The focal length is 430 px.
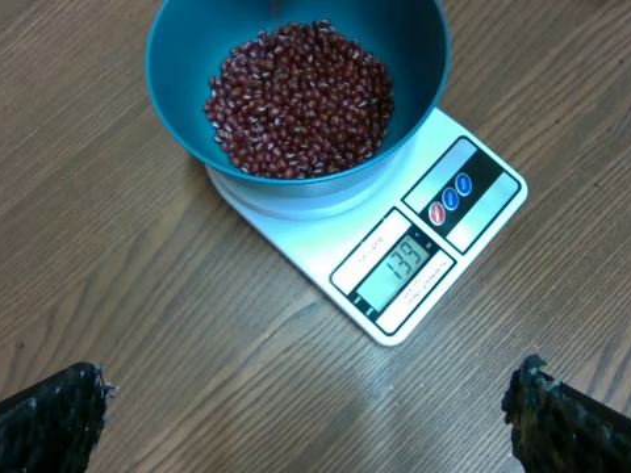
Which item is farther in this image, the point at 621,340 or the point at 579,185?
the point at 579,185

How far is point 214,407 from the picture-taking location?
27.5cm

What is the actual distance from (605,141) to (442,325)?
188 mm

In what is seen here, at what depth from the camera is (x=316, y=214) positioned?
0.27m

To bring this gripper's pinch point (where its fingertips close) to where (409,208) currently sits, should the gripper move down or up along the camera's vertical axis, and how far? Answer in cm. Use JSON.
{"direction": "up", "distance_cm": 5.3}

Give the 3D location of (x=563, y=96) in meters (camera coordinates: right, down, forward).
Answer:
(0.192, -0.108, 0.329)

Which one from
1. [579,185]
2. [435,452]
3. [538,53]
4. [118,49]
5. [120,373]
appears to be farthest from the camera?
[118,49]

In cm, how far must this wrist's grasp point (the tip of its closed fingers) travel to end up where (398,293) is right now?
18.7

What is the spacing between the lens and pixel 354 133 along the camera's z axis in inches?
10.74

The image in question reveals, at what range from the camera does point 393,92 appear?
28.5 cm

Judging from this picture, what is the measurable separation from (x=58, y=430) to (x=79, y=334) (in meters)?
0.24

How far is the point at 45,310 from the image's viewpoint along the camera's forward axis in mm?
299

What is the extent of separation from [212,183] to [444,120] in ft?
0.58

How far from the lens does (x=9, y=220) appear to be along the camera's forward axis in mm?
322

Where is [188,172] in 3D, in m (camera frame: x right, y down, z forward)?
(-0.097, -0.049, 0.325)

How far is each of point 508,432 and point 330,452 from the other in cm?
11.1

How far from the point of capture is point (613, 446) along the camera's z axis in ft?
0.21

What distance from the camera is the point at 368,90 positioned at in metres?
0.28

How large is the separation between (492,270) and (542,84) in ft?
0.52

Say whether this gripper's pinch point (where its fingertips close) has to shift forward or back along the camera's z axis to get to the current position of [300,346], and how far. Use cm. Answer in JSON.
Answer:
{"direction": "forward", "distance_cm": 18.8}

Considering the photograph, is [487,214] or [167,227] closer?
[487,214]

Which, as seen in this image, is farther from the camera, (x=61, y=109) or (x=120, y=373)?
(x=61, y=109)

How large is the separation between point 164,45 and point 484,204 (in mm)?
225

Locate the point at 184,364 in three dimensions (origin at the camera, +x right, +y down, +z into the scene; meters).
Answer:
(-0.087, 0.086, 0.284)

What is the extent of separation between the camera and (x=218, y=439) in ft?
0.88

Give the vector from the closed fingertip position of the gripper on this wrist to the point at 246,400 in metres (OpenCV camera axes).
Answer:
(-0.043, 0.072, 0.180)

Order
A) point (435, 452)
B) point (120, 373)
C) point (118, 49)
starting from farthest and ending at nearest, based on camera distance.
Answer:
point (118, 49)
point (120, 373)
point (435, 452)
